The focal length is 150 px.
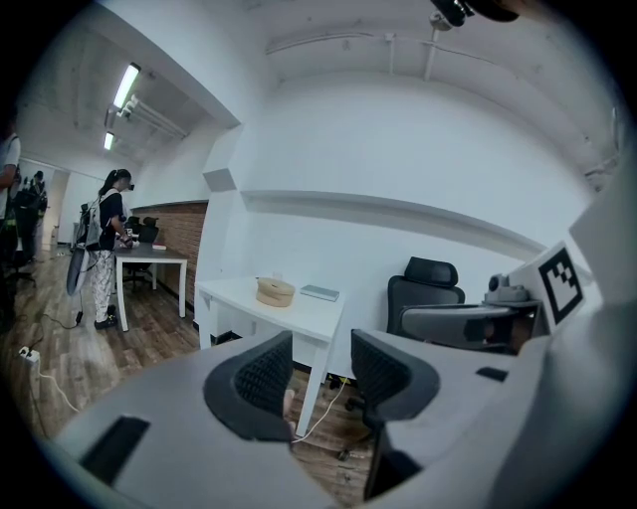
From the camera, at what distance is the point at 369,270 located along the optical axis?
104.0cm

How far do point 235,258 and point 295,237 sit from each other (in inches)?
24.90

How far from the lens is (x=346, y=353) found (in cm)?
105.3

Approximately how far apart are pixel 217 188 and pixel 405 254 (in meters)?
1.761

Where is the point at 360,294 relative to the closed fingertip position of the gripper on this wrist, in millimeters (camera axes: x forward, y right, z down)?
(939, 289, 242)

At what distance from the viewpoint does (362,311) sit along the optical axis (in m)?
1.039

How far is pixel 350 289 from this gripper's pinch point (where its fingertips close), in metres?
1.007

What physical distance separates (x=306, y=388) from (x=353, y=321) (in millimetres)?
670

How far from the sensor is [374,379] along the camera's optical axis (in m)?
0.078

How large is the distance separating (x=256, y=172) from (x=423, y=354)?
1.485 meters

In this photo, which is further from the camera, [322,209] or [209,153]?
[209,153]

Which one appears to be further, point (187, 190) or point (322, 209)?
point (187, 190)

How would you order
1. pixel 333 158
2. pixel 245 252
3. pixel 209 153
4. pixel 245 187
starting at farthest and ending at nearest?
pixel 209 153, pixel 245 252, pixel 245 187, pixel 333 158

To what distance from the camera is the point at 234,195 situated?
1190mm

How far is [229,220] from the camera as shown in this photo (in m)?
1.184

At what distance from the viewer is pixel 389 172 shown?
87.8 cm

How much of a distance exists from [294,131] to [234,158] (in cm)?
57.2

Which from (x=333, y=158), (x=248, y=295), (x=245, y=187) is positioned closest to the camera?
(x=248, y=295)

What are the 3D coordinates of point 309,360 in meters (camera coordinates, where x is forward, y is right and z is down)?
(1.122, -0.093, 0.908)

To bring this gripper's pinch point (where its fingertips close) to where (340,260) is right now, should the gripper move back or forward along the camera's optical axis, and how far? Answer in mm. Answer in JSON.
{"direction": "forward", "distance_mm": 988}

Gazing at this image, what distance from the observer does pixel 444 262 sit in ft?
2.713

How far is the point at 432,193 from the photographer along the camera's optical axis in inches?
31.48

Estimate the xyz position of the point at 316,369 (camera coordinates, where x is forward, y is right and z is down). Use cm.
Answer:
(53.5, -1.6, 48.0)

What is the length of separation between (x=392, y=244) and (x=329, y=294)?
0.567 m

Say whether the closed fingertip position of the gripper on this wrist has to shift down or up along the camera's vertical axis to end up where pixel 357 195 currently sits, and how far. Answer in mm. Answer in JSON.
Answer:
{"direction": "up", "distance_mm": 447}

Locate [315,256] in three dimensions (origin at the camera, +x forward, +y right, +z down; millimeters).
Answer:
(1152, -38, 21)

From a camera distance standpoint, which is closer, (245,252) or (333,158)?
(333,158)
